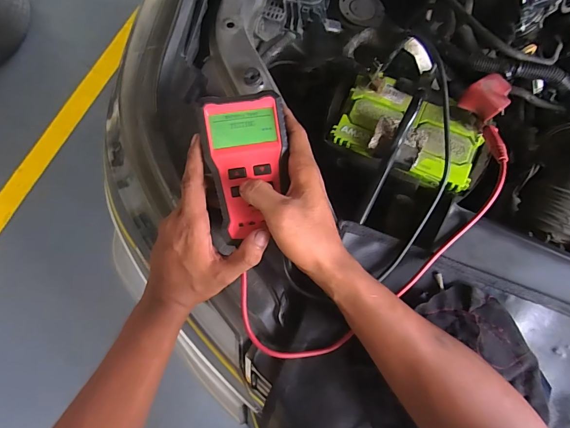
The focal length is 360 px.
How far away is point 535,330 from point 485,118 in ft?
0.83

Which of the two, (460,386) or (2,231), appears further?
(2,231)

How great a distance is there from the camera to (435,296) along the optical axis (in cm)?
38.9

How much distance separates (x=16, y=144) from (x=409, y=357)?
2089mm

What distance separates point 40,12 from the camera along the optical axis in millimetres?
1683

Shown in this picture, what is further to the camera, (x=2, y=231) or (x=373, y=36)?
(x=2, y=231)

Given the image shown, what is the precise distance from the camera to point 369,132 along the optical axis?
0.47m

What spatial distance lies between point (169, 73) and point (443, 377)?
0.44m

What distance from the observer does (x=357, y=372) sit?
0.38 metres

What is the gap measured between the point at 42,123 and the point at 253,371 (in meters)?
1.97

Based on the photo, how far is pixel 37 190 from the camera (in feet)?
4.82

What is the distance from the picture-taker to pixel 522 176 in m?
0.57

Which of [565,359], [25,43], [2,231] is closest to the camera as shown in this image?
[565,359]

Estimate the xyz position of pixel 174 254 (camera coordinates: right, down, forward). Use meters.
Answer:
(-0.108, 0.040, 0.351)

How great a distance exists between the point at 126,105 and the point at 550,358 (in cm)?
55.8

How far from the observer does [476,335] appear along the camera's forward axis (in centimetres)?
37.2

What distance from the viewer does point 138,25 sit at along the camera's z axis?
1.440 feet

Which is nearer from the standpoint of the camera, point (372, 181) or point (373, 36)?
point (372, 181)

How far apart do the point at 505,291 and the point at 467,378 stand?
0.12m

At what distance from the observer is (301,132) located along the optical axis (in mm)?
356

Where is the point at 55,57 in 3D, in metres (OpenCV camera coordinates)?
(-1.129, -0.771, 1.762)

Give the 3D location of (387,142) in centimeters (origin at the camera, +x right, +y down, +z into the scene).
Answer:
(13.1, -9.0, 44.8)

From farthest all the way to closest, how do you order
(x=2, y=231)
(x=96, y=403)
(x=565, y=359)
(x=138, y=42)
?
(x=2, y=231), (x=138, y=42), (x=565, y=359), (x=96, y=403)
